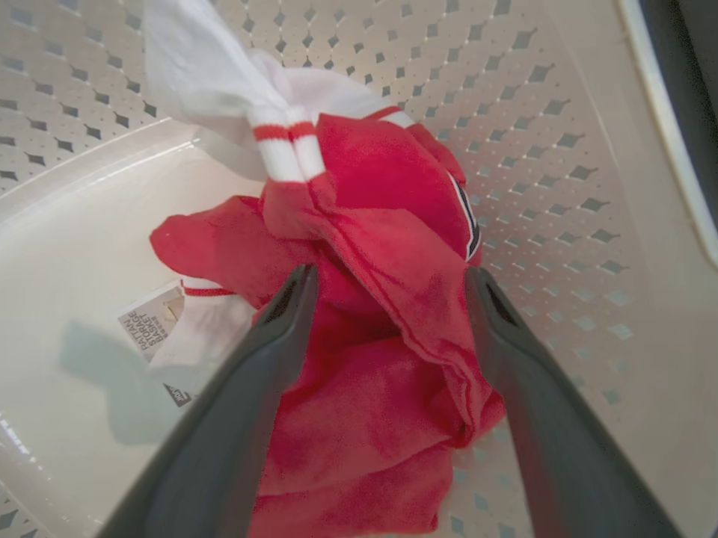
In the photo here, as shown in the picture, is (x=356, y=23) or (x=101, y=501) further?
(x=101, y=501)

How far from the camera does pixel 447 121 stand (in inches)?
6.30

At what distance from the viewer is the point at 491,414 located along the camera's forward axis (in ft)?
0.472

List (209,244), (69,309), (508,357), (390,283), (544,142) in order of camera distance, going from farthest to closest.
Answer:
(69,309) > (209,244) > (544,142) > (390,283) > (508,357)

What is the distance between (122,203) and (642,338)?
232 millimetres

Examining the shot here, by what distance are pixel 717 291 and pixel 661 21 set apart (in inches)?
3.11

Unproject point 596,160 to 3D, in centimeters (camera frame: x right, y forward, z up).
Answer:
(8.0, 11.7, 3.7)

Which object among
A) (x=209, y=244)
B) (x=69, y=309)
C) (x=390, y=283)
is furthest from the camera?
(x=69, y=309)

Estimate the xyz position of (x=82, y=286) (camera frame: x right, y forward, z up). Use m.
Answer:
(-0.133, 0.181, -0.008)

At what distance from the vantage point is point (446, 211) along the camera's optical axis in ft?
0.447

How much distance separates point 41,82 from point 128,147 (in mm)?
54

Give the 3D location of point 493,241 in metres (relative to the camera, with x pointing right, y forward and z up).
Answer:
(0.066, 0.176, 0.014)

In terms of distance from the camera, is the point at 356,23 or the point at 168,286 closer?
the point at 356,23

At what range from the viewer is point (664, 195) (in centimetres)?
10.3

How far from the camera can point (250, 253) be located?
14.6 cm

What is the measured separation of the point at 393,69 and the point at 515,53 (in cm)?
5.2

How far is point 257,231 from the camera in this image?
14.4cm

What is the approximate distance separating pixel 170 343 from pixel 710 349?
216mm

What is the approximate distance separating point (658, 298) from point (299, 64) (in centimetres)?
16.2

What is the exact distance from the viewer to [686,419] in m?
0.111

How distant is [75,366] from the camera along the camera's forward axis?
7.17 inches

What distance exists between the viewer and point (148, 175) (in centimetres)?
18.2
